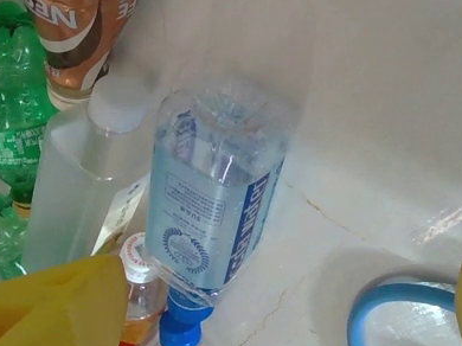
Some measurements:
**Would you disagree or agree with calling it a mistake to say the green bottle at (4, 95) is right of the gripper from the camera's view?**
Agree.

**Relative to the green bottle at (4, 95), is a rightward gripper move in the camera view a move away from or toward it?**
Away from.

